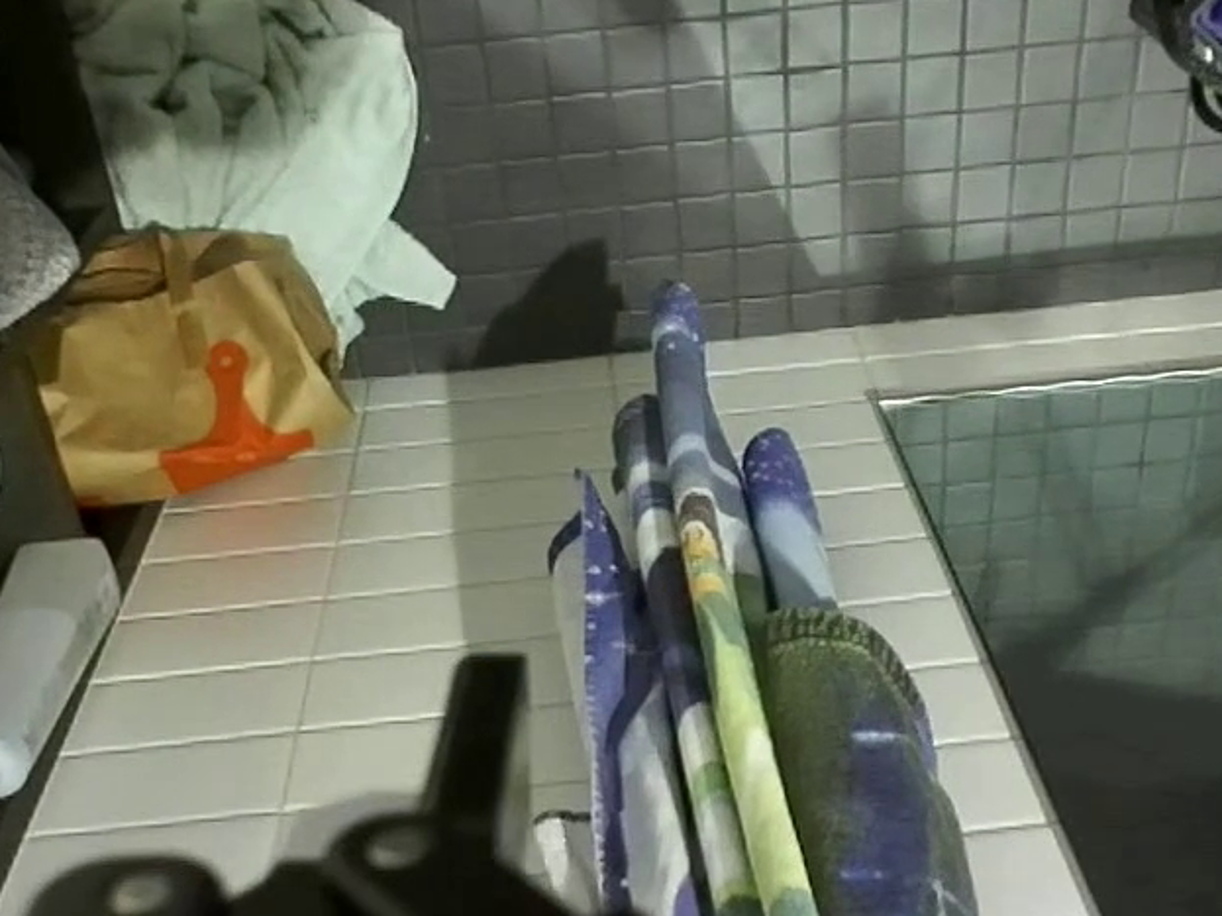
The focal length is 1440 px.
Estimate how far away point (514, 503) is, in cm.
118.9
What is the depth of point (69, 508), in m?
1.04
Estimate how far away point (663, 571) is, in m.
0.78
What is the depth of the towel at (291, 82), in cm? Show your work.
Actual span ~ 25.5 cm
Opposite edges: (98, 130), (407, 55)
Apparent span = sqrt((407 - 98)**2 + (130 - 55)**2) = 318 px
Depth = focal length * actual span / apparent span = 1440 * 25.5 / 318 = 115.5 cm
